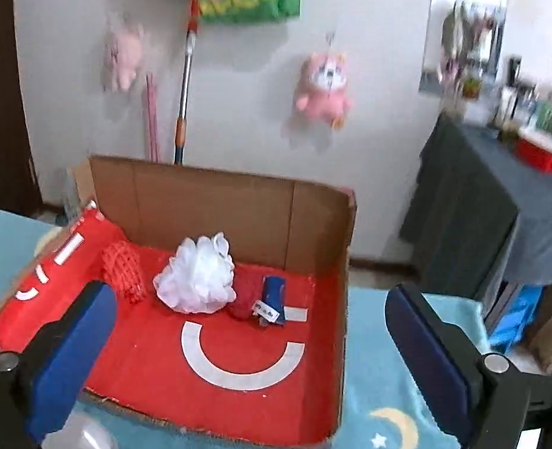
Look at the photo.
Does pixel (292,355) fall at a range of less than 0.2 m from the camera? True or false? False.
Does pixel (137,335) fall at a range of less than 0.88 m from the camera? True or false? True.
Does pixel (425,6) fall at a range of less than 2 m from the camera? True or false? True.
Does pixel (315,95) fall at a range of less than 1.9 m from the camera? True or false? True.
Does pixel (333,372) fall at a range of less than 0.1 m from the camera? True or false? False.
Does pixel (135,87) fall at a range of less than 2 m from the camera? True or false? True.
